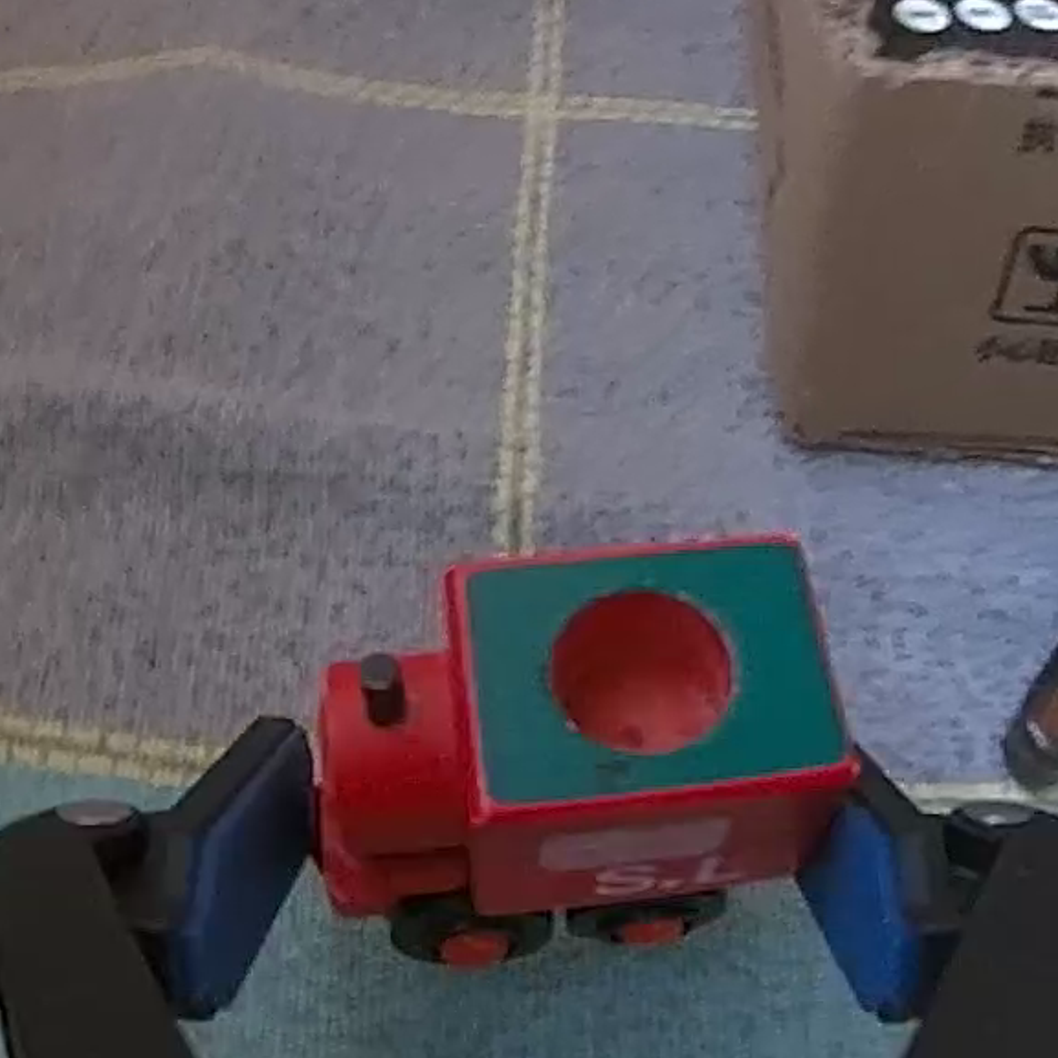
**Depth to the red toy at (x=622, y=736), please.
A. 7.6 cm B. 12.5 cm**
B.

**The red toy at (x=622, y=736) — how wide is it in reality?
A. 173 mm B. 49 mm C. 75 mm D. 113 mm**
B.

